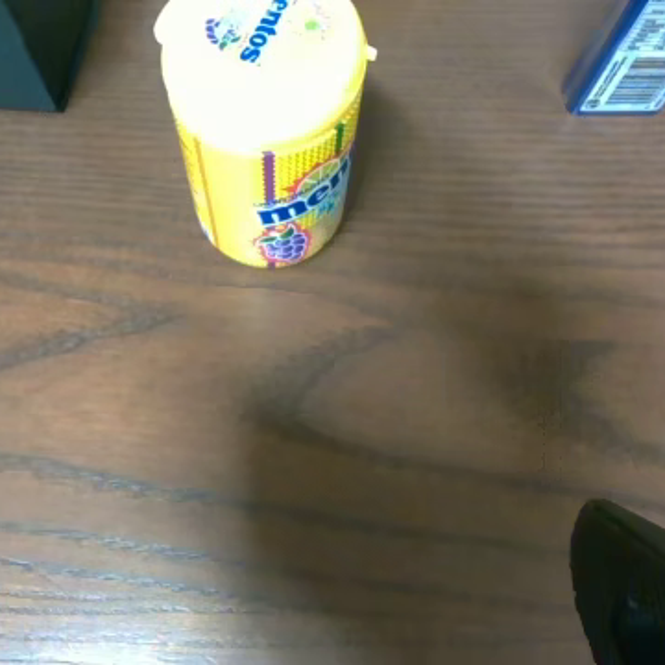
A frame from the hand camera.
1. Would the hand remain short of the small blue box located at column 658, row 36 following a 400 millimeters forward move along its axis?
Options: No | Yes
No
2. The small blue box: lateral and vertical shift needed to align the TCP?
Options: right by 139 millimeters, then up by 79 millimeters | left by 139 millimeters, then down by 79 millimeters | right by 139 millimeters, then down by 79 millimeters | left by 139 millimeters, then up by 79 millimeters
right by 139 millimeters, then up by 79 millimeters
